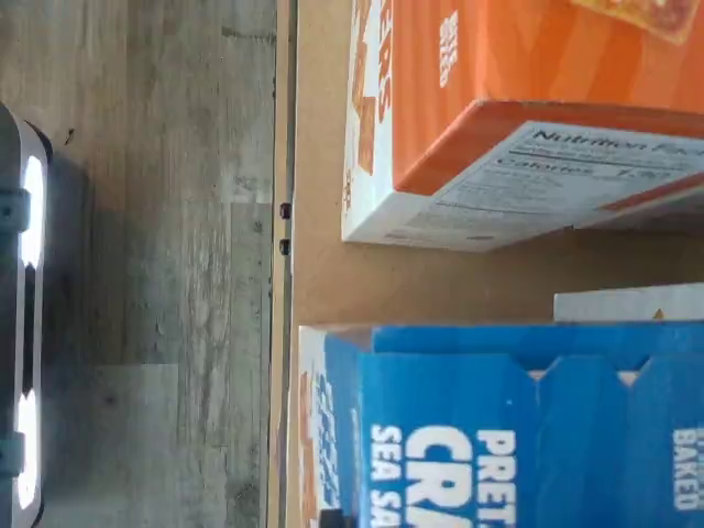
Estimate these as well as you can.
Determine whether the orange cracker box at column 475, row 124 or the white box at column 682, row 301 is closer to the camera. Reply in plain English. The orange cracker box.
